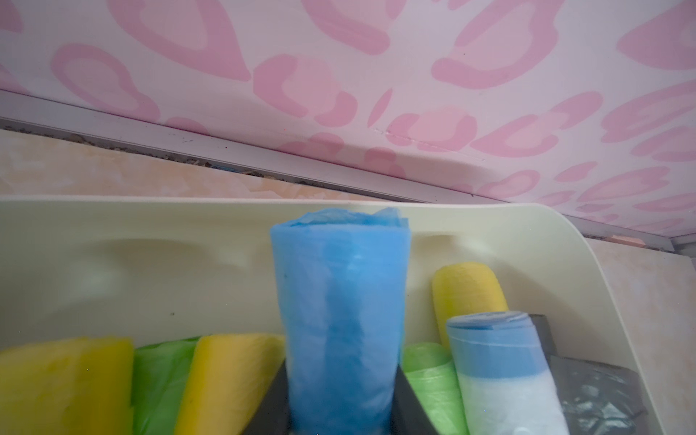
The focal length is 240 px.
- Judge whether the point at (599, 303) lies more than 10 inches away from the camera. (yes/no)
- no
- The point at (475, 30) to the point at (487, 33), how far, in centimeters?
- Somewhere around 0.7 centimeters.
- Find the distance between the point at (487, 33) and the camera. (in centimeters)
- Looks like 13.3 centimeters.
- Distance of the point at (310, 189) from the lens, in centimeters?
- 21.0 centimeters from the camera.
